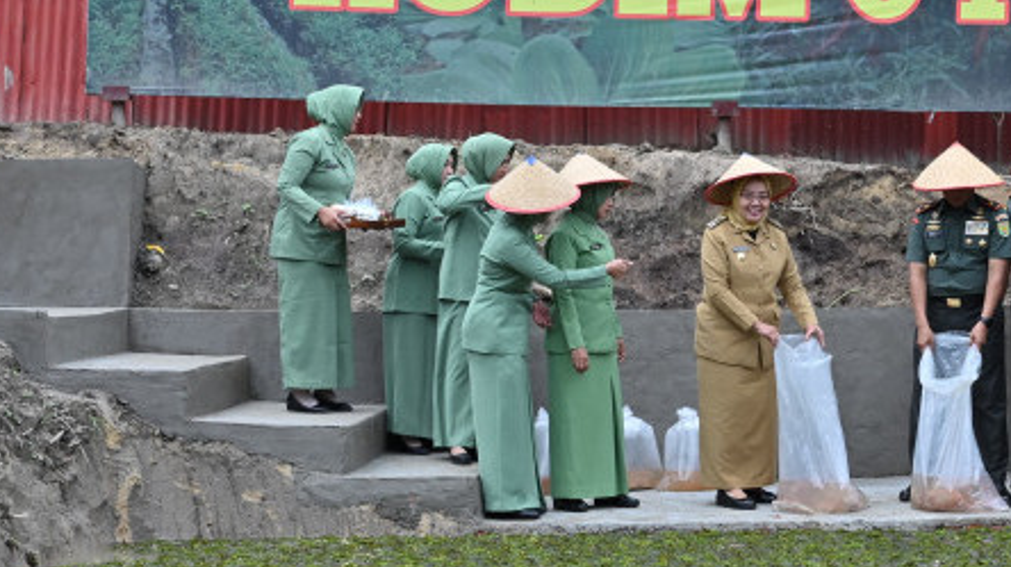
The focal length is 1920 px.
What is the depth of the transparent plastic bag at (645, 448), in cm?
935.2
